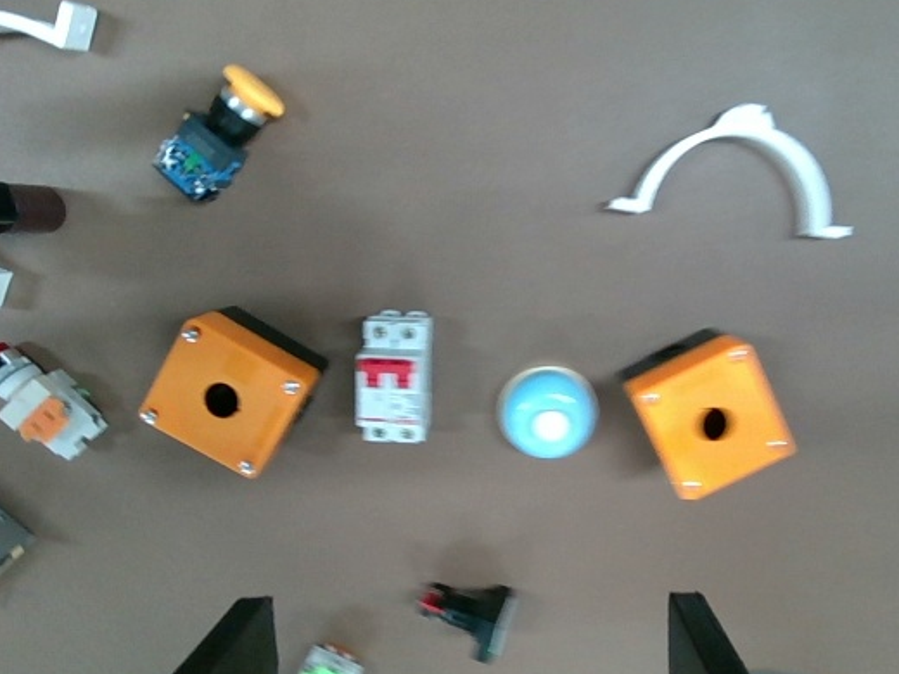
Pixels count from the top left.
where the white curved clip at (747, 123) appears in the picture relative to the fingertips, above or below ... Above
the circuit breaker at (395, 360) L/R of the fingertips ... Left
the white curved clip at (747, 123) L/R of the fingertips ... Right
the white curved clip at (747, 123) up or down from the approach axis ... Up
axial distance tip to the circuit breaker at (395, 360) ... 22.8 centimetres
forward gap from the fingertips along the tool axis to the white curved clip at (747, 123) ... 27.0 centimetres
